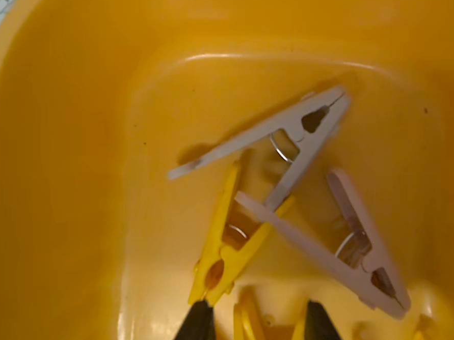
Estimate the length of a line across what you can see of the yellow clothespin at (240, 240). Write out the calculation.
Physical span ≈ 2.1 cm
Opposite edges: (209, 230), (260, 247)
Span in pixels = √((260 − 209)² + (247 − 230)²) = 54 px
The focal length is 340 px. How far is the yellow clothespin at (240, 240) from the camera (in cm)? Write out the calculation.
Distance from the camera = focal length × physical span ÷ span in pixels = 340 × 2.1 ÷ 54 = 13.2 cm
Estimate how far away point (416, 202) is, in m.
0.14
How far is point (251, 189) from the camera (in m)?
0.15
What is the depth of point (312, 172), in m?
0.15
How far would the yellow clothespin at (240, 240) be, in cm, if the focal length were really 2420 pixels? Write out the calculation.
Distance from the camera = focal length × physical span ÷ span in pixels = 2420 × 2.1 ÷ 54 = 94.1 cm
